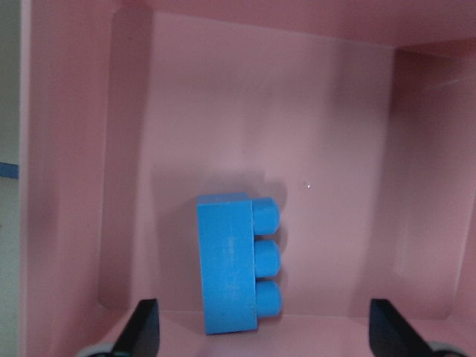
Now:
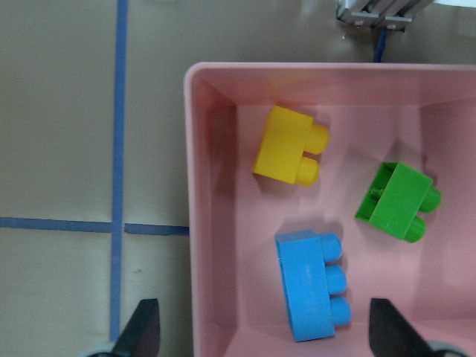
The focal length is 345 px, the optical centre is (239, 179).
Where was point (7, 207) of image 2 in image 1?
out of view
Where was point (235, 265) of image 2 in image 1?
[134, 231]
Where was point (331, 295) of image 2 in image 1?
[258, 278]
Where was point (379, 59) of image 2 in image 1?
out of view
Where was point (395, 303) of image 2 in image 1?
[333, 294]
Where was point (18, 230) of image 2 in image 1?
out of view
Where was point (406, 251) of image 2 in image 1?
[354, 231]
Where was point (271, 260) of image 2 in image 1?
[184, 228]
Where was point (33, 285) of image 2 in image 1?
out of view
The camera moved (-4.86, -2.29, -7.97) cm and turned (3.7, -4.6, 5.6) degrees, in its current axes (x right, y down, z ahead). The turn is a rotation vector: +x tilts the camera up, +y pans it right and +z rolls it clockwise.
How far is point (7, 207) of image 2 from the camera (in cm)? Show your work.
Match in image 1: out of view, so can't triangulate
Depth ≈ 33.1 cm
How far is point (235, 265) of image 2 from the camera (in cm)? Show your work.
Match in image 1: (134, 231)
Lens distortion: small
With the camera's turn undone = (134, 231) rotated by (-3.7, 4.6, -5.6) degrees = (169, 261)
Parallax in x = 169 - 235 = -66 px
Pixels from centre = 169 - 239 = -70 px
Depth = (focal length · move right - pixels from centre · move ahead) / parallax = (345 · (-4.86) - (-70) · (-7.97)) / (-66) = (-1676.7 - 557.9) / (-66) = -2234.6 / (-66) = 33.9 cm
